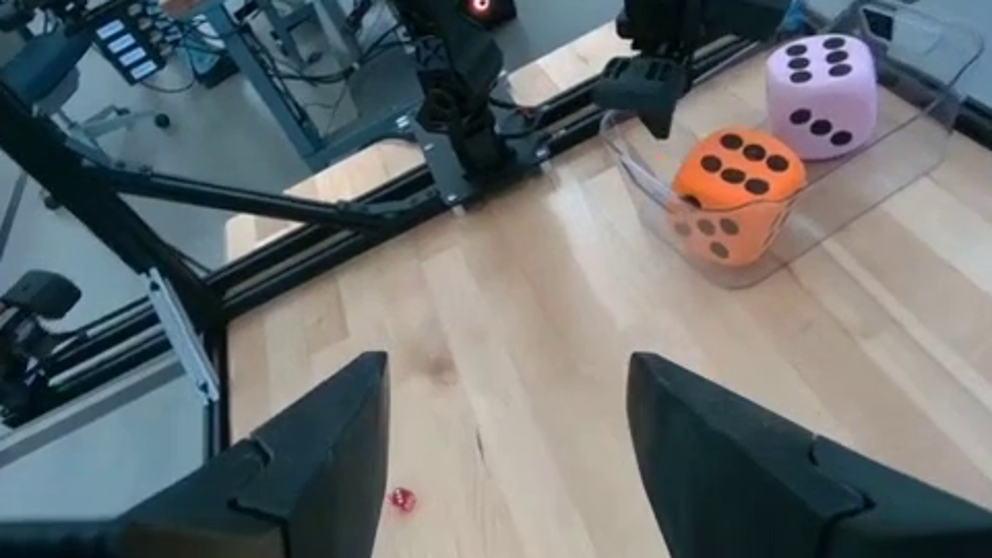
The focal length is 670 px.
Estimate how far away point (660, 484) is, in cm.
9.4
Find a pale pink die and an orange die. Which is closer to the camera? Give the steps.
Pale pink die: at (821, 94), depth ≈ 56.0 cm
Orange die: at (740, 189), depth ≈ 50.6 cm
Compare the depths: 50.6 < 56.0
Answer: orange die
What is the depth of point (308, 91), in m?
2.54
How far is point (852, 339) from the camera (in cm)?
48.7
